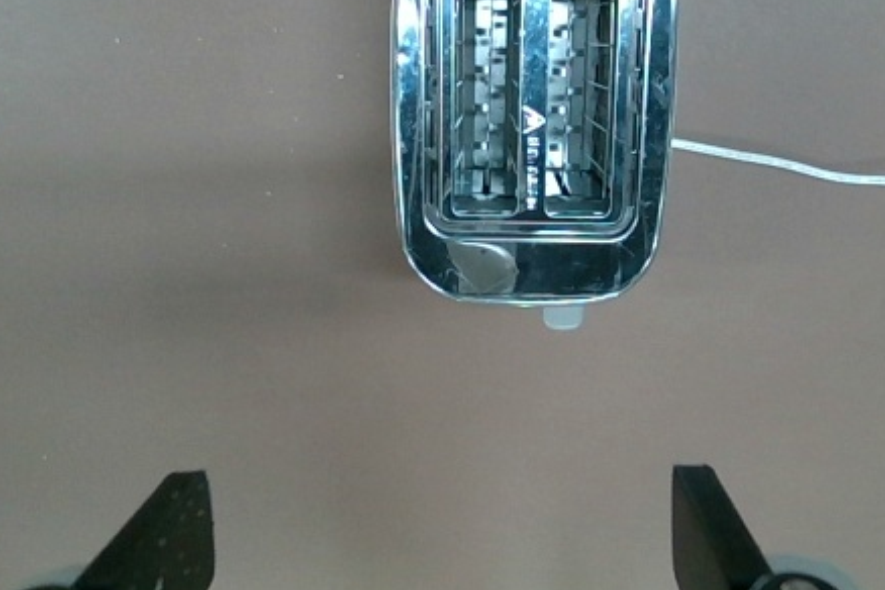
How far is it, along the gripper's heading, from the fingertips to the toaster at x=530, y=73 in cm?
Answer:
Around 27.3 centimetres.
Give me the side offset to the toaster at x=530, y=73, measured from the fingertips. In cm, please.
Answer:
3.3 centimetres to the right.
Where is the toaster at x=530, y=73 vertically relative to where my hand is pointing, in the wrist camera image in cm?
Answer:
9.6 centimetres up.
